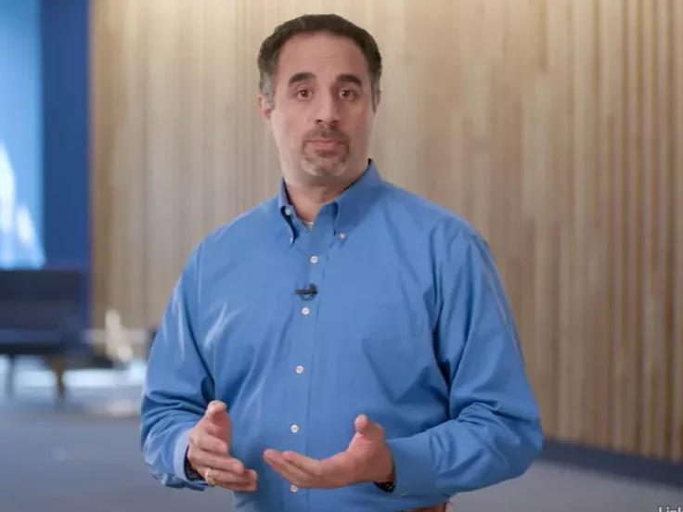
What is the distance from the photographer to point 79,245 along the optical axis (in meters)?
10.2

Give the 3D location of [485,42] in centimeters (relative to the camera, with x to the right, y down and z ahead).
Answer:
(77, -115, 600)

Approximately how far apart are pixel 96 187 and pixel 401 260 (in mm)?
8477

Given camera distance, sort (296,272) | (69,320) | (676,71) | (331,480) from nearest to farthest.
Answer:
1. (331,480)
2. (296,272)
3. (676,71)
4. (69,320)

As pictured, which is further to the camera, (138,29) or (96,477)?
(138,29)

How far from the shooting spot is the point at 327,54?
5.07 feet

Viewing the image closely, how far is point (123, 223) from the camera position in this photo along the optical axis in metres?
9.34

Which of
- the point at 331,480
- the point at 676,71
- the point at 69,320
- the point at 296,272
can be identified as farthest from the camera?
the point at 69,320

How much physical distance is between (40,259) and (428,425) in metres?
9.38

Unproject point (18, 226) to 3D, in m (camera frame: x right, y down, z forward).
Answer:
(-3.04, -0.28, 10.42)

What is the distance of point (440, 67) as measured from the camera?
6.24m

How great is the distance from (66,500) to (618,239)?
9.27ft

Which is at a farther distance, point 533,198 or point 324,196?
point 533,198

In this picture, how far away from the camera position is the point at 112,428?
6.97 meters

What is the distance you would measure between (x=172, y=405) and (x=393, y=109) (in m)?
5.02

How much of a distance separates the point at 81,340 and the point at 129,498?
3.52 meters

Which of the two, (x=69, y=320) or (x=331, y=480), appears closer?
(x=331, y=480)

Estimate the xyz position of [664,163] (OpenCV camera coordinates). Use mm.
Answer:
(1466, -419, 5101)

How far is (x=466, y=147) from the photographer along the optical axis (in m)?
6.10

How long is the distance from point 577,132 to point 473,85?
74 cm

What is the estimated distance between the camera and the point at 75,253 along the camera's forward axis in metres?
10.2

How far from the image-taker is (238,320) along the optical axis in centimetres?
156

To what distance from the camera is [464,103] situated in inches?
240
